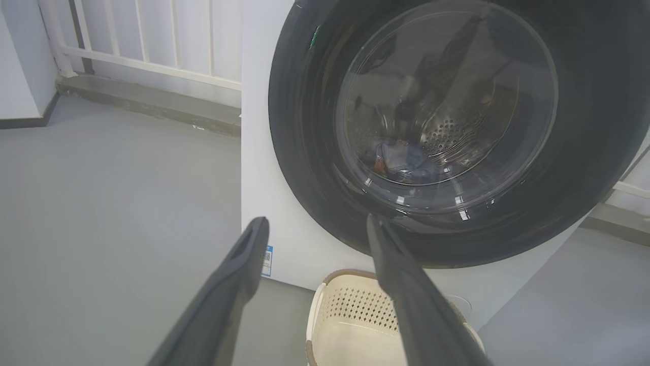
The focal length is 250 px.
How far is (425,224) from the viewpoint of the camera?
0.405m

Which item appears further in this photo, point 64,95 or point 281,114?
point 64,95

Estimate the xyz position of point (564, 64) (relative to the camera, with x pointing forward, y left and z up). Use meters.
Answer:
(0.266, -0.272, 0.129)

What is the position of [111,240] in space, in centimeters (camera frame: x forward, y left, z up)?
(62.8, 56.1, -16.5)

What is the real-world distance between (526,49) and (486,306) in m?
0.491

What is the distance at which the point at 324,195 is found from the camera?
405 millimetres

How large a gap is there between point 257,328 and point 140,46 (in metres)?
1.289

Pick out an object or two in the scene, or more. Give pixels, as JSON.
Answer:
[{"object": "drum", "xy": [457, 131]}, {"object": "clothes", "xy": [401, 159]}]

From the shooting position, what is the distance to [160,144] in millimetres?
1045

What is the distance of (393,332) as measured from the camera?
53.9 cm

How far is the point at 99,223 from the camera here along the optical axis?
2.181 feet

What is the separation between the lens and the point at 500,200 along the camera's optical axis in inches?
14.53

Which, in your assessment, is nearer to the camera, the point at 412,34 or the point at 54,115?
the point at 412,34

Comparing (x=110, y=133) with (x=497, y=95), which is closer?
(x=497, y=95)

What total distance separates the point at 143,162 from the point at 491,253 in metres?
1.117

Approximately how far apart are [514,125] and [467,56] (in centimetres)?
12.1

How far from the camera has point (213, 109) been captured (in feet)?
4.019

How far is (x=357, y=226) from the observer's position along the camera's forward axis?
41.8 cm
